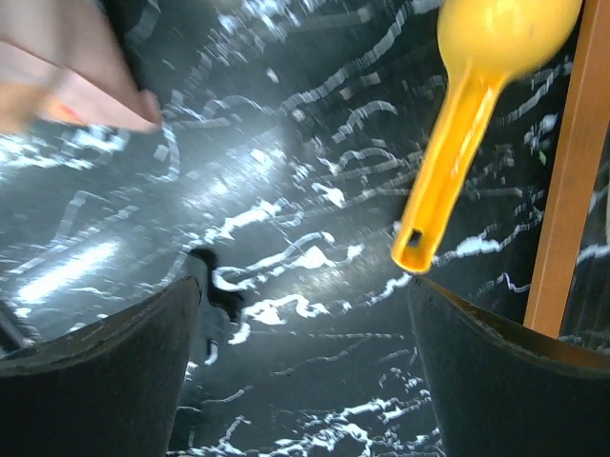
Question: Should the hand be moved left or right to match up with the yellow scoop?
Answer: right

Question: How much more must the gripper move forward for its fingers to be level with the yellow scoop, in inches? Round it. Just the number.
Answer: 4

